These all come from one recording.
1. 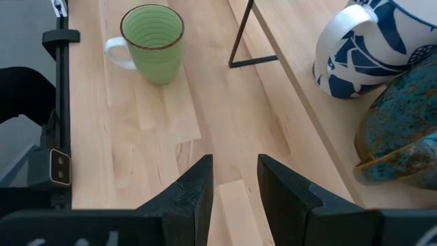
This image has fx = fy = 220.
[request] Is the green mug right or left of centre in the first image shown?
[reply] Left
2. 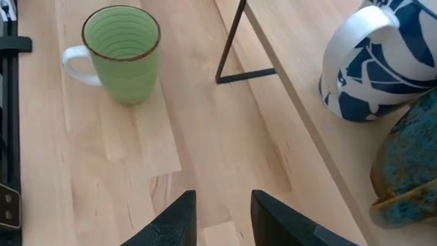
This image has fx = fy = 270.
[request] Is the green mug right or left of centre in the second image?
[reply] Left
